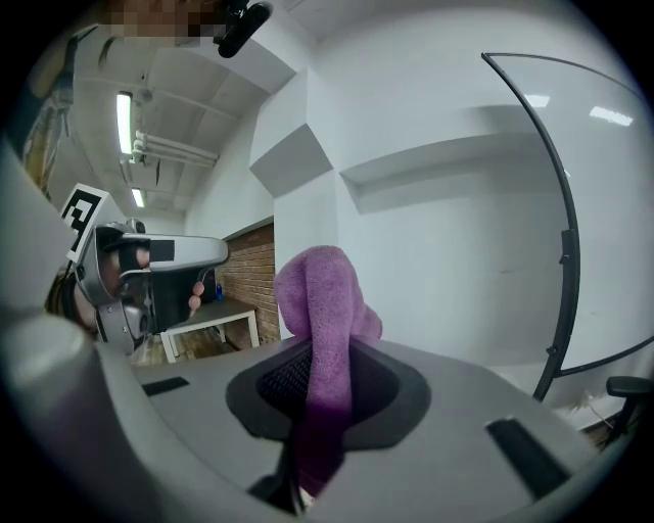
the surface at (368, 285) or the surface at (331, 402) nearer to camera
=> the surface at (331, 402)
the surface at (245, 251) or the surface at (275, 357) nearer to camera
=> the surface at (275, 357)
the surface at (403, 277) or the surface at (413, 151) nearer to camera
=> the surface at (413, 151)
